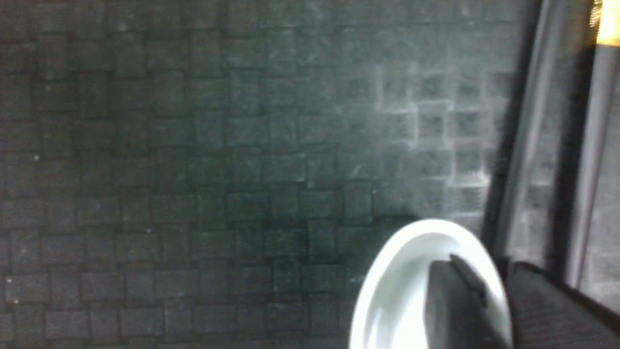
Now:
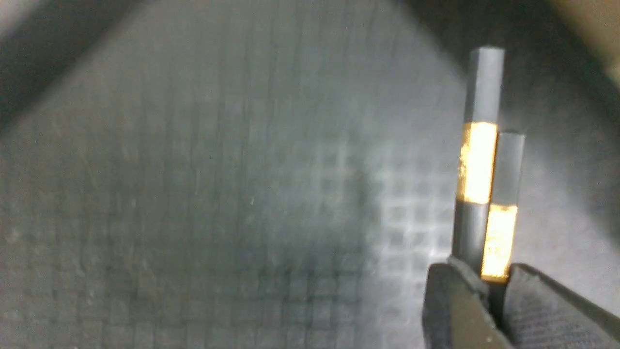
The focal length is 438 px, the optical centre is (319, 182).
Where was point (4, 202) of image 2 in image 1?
out of view
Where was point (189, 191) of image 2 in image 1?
out of view
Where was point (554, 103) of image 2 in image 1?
out of view
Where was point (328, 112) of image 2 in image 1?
out of view
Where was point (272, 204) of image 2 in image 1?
out of view
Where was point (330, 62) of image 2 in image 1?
out of view
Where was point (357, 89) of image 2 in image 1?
out of view
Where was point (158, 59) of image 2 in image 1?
out of view
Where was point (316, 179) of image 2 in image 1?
out of view
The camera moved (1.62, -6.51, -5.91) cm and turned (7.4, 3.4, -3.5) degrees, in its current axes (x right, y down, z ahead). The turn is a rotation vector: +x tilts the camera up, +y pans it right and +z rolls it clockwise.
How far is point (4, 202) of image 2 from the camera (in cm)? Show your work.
Match in image 1: out of view, so can't triangulate
Estimated depth ≈ 18.0 cm
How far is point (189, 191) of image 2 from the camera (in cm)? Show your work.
Match in image 1: out of view, so can't triangulate
Estimated depth ≈ 18.6 cm
